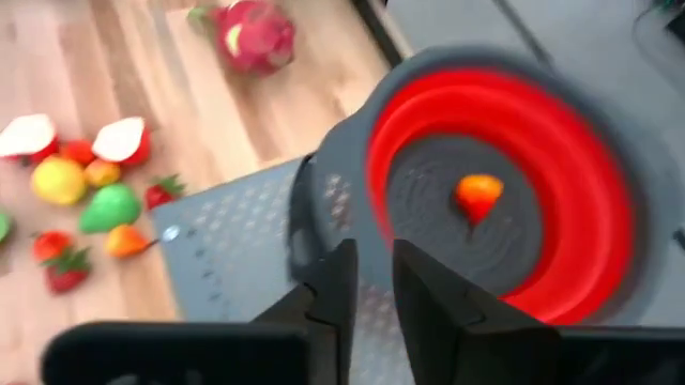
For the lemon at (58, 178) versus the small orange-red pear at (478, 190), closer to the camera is the small orange-red pear.
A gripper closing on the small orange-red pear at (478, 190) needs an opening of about 1.2 inches.
